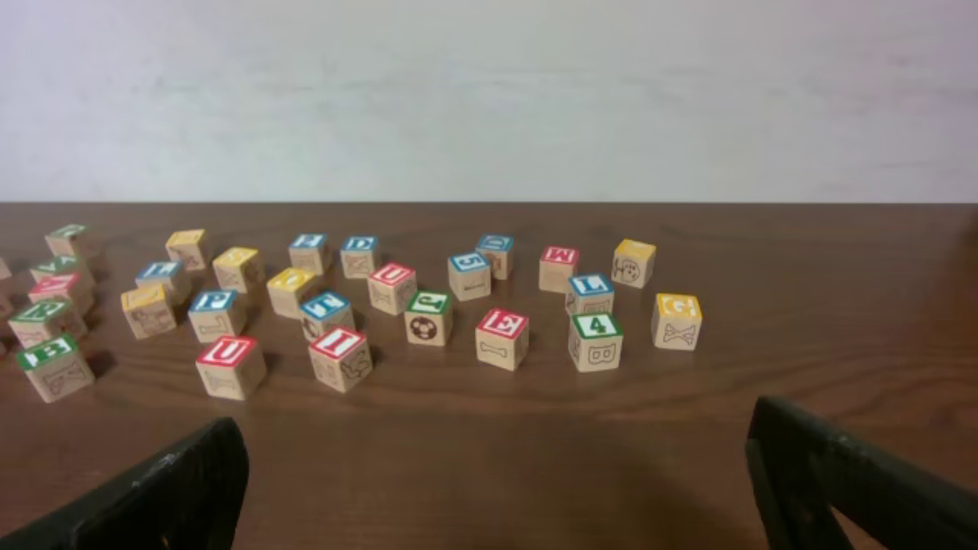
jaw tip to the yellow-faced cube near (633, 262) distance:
371 mm
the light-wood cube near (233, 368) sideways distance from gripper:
166 mm to the left
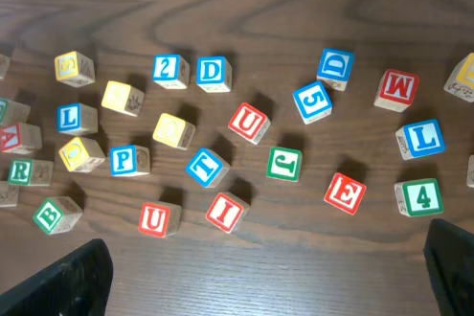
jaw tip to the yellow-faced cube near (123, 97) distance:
302 mm
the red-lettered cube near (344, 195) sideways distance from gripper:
79 mm to the right
